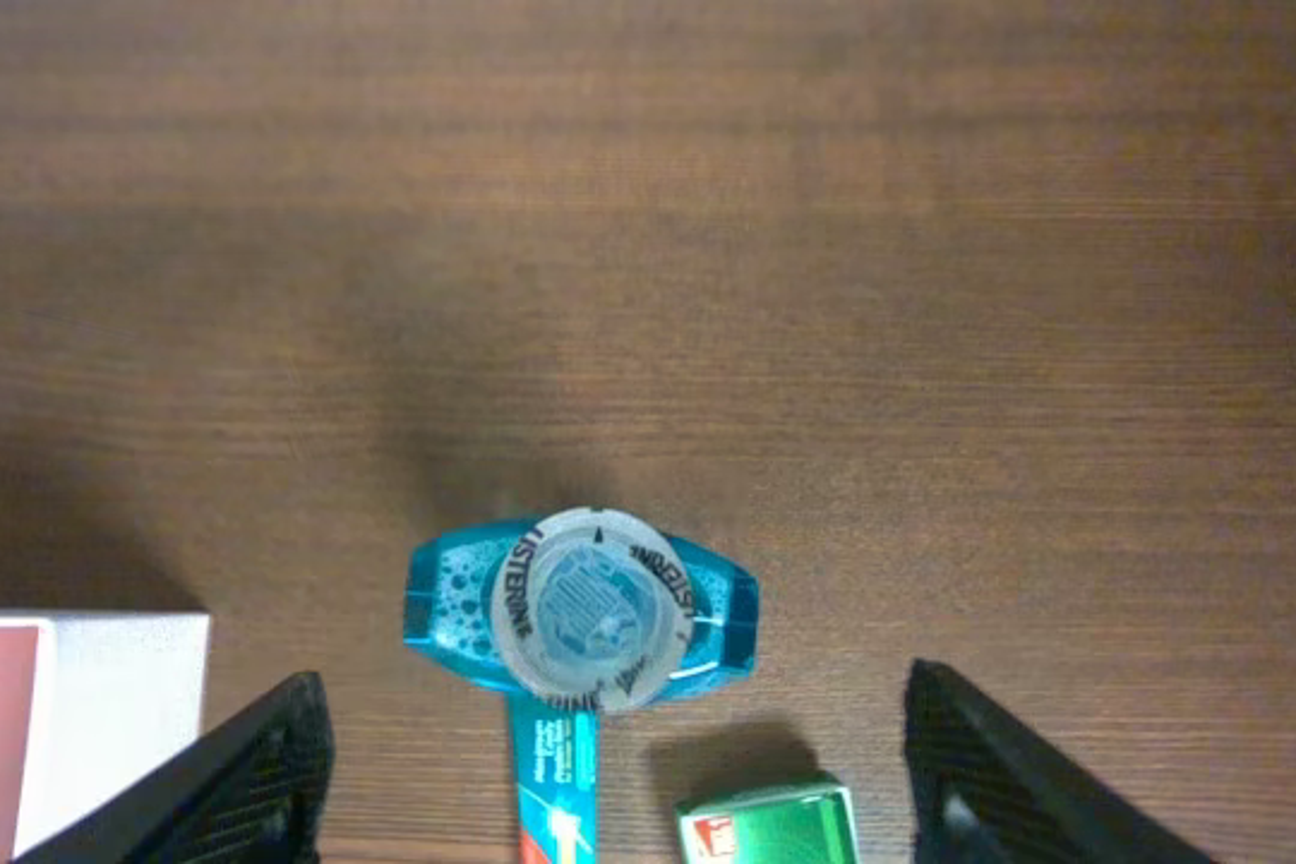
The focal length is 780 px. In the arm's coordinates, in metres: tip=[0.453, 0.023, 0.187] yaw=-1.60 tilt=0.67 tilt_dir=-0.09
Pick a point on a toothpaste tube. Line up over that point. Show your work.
Toothpaste tube: pixel (546, 781)
Going straight down, the gripper lands at: (580, 696)
Gap right in the image ≈ -0.006 m
Gap up in the image ≈ -0.043 m
Image right, in the arm's axes = (cos(yaw), sin(yaw)) = (cos(-1.60), sin(-1.60)) = (-0.029, -1.000)
Image up, in the arm's axes = (-sin(yaw), cos(yaw)) = (1.000, -0.029)
Move = gap right × image right + gap up × image up = -0.006 × (-0.029, -1.000) + (-0.043) × (1.000, -0.029) = (-0.043, 0.007) m
Goal = tip + move = (0.453, 0.023) + (-0.043, 0.007) = (0.410, 0.030) m
Length of the move = √((-0.043)² + 0.007²) = 0.044 m
Lined up to begin with (within 0.02 m)? 0.044 ≥ 0.02, so no
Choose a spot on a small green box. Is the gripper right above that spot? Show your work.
Small green box: pixel (771, 826)
Going straight down, the gripper lands at: (580, 696)
Gap right in the image ≈ 0.068 m
Gap up in the image ≈ -0.054 m
Image right, in the arm's axes = (cos(yaw), sin(yaw)) = (cos(-1.60), sin(-1.60)) = (-0.029, -1.000)
Image up, in the arm's axes = (-sin(yaw), cos(yaw)) = (1.000, -0.029)
Move = gap right × image right + gap up × image up = 0.068 × (-0.029, -1.000) + (-0.054) × (1.000, -0.029) = (-0.056, -0.066) m
Goal = tip + move = (0.453, 0.023) + (-0.056, -0.066) = (0.397, -0.043) m
Length of the move = √((-0.056)² + (-0.066)²) = 0.087 m
Lined up (within 0.02 m)? 0.087 ≥ 0.02, so no
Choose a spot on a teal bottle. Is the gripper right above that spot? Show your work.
Teal bottle: pixel (577, 610)
Going straight down, the gripper lands at: (580, 696)
Gap right in the image ≈ -0.001 m
Gap up in the image ≈ 0.012 m
Image right, in the arm's axes = (cos(yaw), sin(yaw)) = (cos(-1.60), sin(-1.60)) = (-0.029, -1.000)
Image up, in the arm's axes = (-sin(yaw), cos(yaw)) = (1.000, -0.029)
Move = gap right × image right + gap up × image up = -0.001 × (-0.029, -1.000) + 0.012 × (1.000, -0.029) = (0.012, 0.001) m
Goal = tip + move = (0.453, 0.023) + (0.012, 0.001) = (0.465, 0.024) m
Length of the move = √(0.012² + 0.001²) = 0.012 m
Lined up (within 0.02 m)? 0.012 < 0.02, so yes
